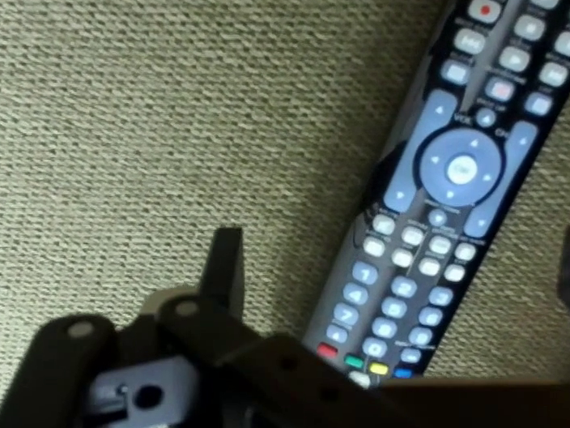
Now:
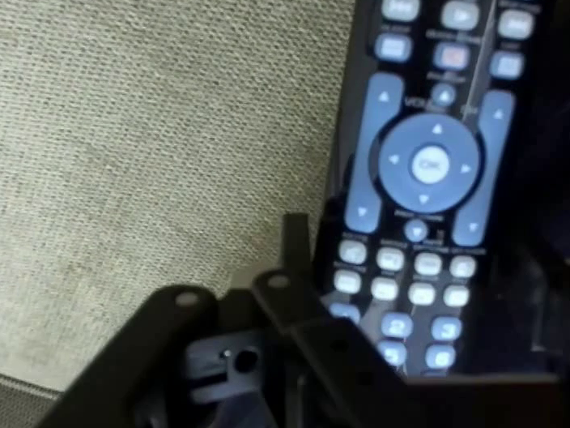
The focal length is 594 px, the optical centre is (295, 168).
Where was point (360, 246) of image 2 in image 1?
moved
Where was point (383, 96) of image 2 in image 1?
moved
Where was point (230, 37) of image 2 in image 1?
hidden
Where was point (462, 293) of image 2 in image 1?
moved
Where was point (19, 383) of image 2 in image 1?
out of view
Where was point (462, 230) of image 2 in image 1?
moved
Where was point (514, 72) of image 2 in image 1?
moved
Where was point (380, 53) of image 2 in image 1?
moved
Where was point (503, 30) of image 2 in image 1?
moved
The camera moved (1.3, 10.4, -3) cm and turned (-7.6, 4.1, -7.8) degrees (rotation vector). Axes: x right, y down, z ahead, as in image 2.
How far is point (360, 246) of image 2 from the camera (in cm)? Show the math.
Same point in image 1: it moved, so can't triangulate
Depth by eye ≈ 15.7 cm
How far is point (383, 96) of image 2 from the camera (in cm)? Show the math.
Same point in image 1: it moved, so can't triangulate
Depth by eye ≈ 14.6 cm
